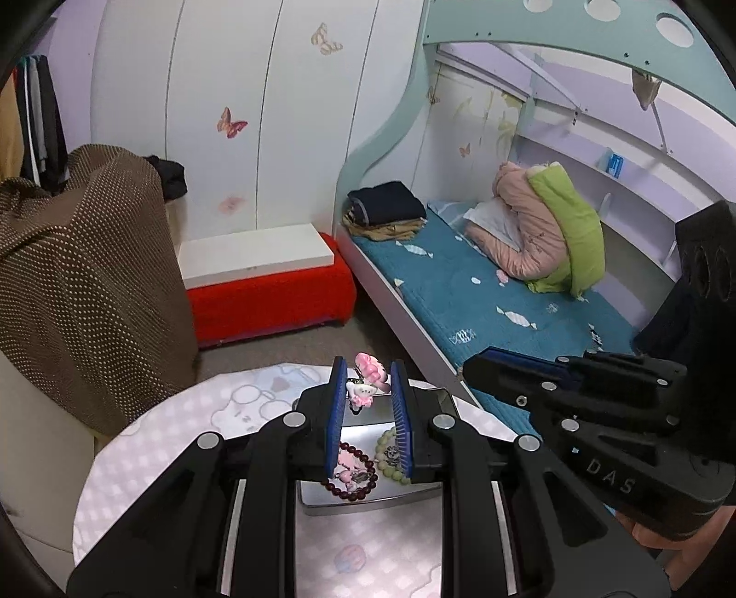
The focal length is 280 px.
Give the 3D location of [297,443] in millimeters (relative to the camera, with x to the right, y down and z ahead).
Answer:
(-21, 44, 74)

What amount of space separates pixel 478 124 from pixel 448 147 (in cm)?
26.2

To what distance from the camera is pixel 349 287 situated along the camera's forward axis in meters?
1.21

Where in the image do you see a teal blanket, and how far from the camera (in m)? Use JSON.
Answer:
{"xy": [483, 295], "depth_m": 1.004}

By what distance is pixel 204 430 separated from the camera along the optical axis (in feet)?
0.76

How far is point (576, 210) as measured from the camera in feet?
3.16

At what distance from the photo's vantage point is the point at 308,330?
1.31 m

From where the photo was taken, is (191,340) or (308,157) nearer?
(191,340)

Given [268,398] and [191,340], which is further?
[191,340]

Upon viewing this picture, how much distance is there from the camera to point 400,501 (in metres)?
0.19

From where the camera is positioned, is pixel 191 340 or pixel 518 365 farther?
pixel 191 340

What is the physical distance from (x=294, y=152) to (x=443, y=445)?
1.24 metres

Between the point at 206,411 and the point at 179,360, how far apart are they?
61.1 cm

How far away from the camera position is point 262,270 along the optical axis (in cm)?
100.7

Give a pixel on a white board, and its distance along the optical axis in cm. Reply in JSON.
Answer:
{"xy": [257, 251], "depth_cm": 106.4}

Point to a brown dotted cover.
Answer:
(74,285)

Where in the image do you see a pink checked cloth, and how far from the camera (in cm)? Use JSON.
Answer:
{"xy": [152, 442], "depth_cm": 20.3}

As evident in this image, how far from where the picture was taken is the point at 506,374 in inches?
4.69

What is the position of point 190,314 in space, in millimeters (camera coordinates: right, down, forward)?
(-637, 68, 868)

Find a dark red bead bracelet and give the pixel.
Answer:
[352,496]

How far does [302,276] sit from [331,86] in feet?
2.66

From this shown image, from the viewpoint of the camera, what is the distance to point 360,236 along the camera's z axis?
118.9 cm

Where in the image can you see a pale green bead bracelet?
(385, 449)
